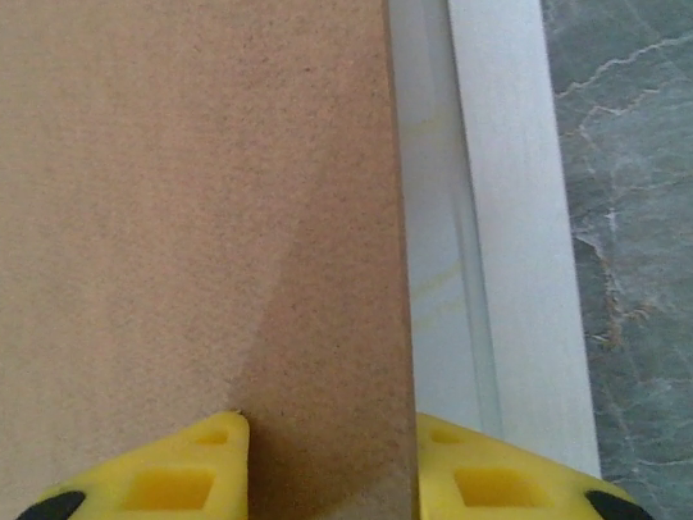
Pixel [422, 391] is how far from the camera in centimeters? 14.0 centimetres.
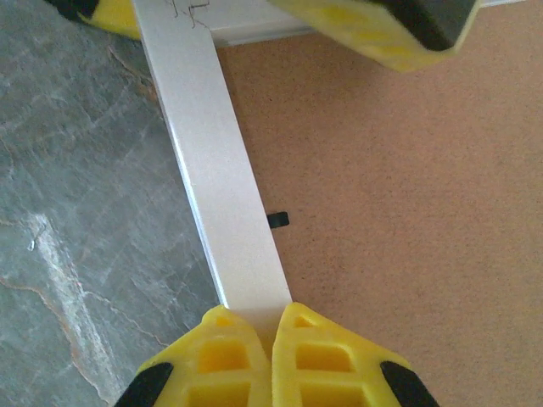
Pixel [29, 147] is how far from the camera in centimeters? 14.8 centimetres.
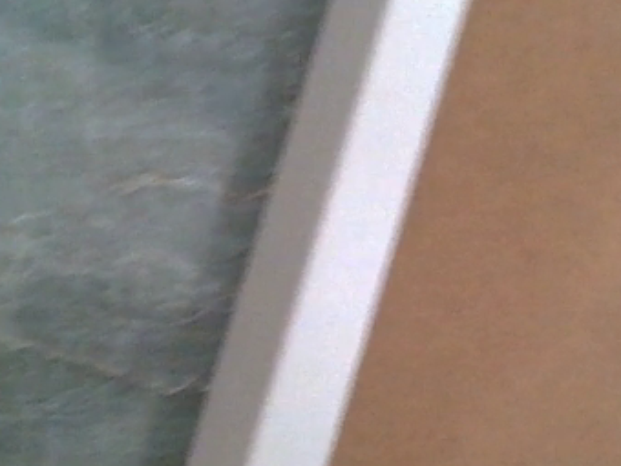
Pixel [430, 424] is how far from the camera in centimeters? 16.7 centimetres.
